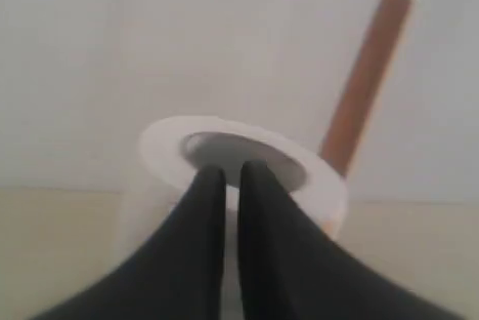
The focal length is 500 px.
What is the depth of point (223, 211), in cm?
9.4
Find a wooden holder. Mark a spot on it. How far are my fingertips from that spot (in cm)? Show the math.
Where the fingertips would meet: at (239, 221), depth: about 12.0 cm
Wooden holder: at (367, 79), depth: about 34.7 cm
Forward = object depth - fingertip depth = 34.7 - 12.0 = 22.7 cm
Right of the fingertips: about 9.2 cm
Down from the fingertips: about -3.7 cm
Straight-line distance = sqrt(forward^2 + right^2 + down^2) = sqrt(22.7^2 + 9.2^2 + (-3.7)^2) = 24.8 cm
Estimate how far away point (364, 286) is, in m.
0.066
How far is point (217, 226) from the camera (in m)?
0.088
